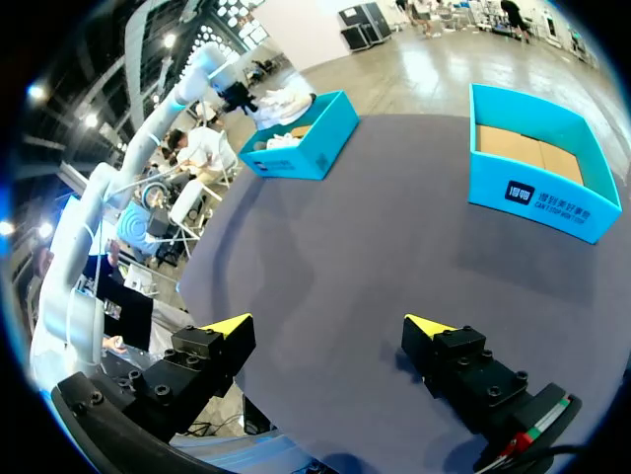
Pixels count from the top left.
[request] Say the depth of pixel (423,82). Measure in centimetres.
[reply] 193.5 centimetres.
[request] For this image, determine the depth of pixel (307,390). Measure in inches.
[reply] 14.0 inches.
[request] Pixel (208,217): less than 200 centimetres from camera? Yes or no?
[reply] No.
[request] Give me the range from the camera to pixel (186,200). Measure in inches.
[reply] 60.6 inches.
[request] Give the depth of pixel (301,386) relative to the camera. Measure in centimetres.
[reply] 36.5 centimetres.
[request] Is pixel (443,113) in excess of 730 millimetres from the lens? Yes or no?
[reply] Yes.
